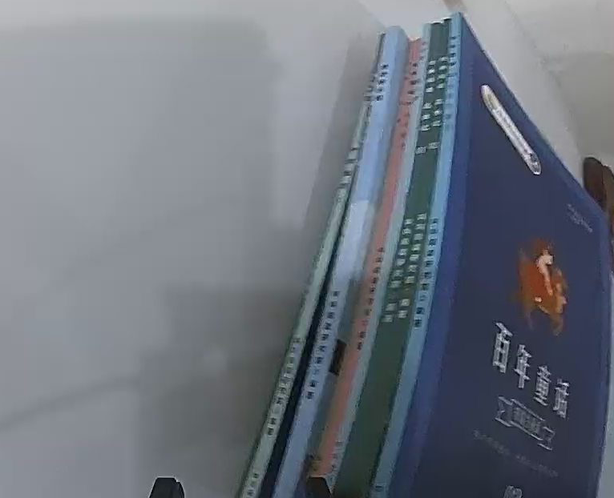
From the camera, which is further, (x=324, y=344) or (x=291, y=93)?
(x=291, y=93)

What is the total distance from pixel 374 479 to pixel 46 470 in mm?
88

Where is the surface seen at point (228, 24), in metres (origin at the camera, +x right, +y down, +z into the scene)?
(-0.029, -0.096, 0.192)

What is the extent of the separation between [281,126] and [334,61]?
0.197 ft

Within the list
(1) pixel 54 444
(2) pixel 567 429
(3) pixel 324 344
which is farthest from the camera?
(2) pixel 567 429

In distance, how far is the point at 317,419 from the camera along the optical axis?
0.134 metres

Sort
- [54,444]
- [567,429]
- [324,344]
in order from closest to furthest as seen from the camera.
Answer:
[54,444] → [324,344] → [567,429]

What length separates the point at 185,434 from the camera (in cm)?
13.8

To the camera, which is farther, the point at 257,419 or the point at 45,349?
the point at 257,419

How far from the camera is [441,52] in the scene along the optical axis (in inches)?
7.27

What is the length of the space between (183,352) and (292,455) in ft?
0.149

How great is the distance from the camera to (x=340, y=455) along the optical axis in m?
0.122

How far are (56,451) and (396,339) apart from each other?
0.098 metres

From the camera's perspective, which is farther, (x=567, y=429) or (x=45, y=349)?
(x=567, y=429)

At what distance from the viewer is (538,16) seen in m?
0.438

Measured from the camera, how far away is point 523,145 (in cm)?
20.8

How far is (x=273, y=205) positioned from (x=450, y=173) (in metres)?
0.065

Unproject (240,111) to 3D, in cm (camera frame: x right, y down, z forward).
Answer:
(-2.4, -5.3, 18.3)

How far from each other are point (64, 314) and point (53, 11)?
109 millimetres

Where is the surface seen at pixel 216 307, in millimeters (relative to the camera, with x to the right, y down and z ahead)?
(-29, 19, 156)

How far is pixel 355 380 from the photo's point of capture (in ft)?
0.435

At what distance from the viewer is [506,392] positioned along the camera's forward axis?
153mm

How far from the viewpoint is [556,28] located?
439 mm
